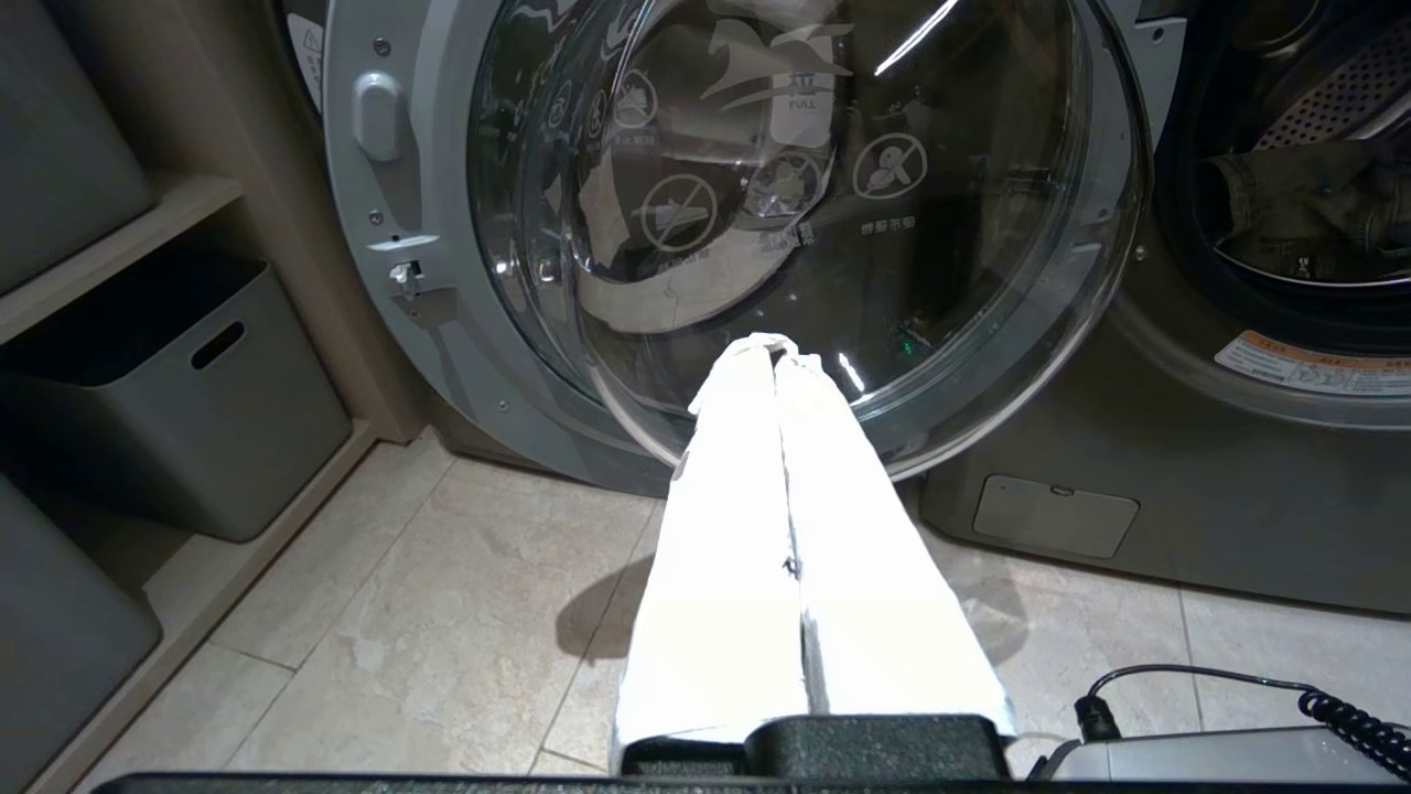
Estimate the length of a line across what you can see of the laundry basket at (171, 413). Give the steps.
Actual size ≈ 39.3 cm
Endpoints: (60, 484), (302, 332)
Size in pixels = sqrt((302 - 60)^2 + (484 - 332)^2) = 286 px
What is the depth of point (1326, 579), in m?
0.786
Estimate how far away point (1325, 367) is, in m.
0.657
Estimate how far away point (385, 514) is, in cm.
104.0
